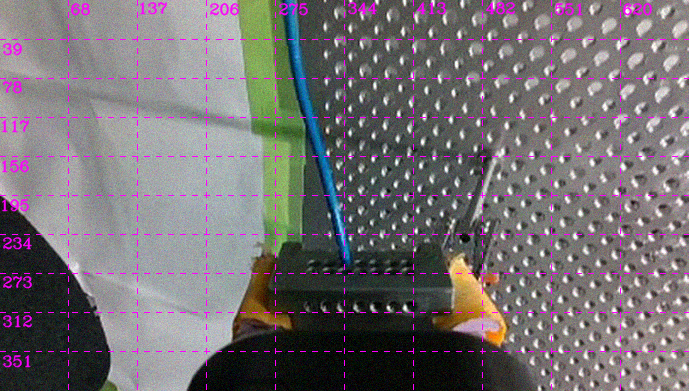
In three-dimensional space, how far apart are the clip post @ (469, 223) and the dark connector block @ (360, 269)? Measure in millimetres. 177 millimetres.
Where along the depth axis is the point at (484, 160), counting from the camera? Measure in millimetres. 380 millimetres.
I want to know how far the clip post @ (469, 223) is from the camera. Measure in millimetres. 287 millimetres.
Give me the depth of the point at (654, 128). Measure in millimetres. 336 millimetres.
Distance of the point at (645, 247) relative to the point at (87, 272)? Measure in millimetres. 612 millimetres.
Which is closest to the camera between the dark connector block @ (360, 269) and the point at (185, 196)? The dark connector block @ (360, 269).
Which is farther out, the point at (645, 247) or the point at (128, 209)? The point at (128, 209).
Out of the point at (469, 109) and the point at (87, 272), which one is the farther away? The point at (87, 272).
